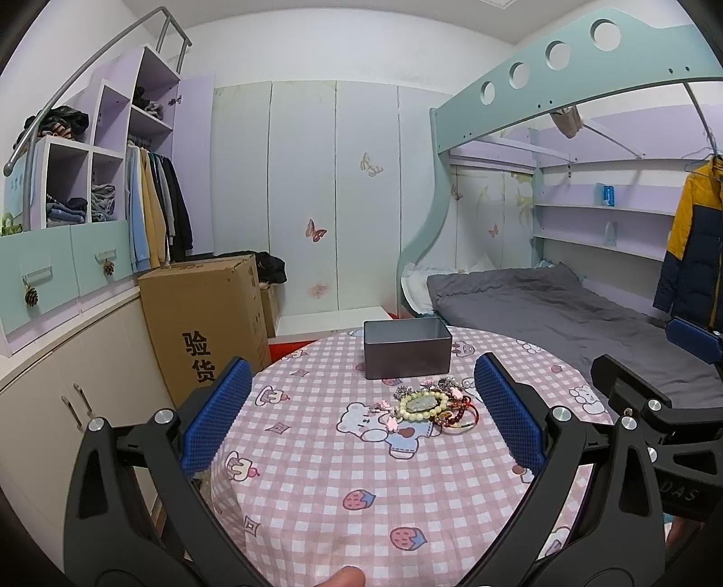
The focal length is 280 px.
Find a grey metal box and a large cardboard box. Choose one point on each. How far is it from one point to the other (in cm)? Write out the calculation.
Grey metal box: at (415, 347), depth ~ 41.9 cm
Large cardboard box: at (269, 296), depth ~ 131.3 cm
Offset across the image ~ 53.7 cm
Depth offset = 131.3 - 41.9 = 89.4 cm
Total distance = sqrt(offset across the image**2 + depth offset**2) = sqrt(53.7**2 + 89.4**2) = 104.3 cm
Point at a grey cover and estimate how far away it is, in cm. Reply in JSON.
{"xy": [546, 308], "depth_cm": 112.2}
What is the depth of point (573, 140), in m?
1.337
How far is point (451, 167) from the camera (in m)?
1.652
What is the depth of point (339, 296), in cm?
169.9
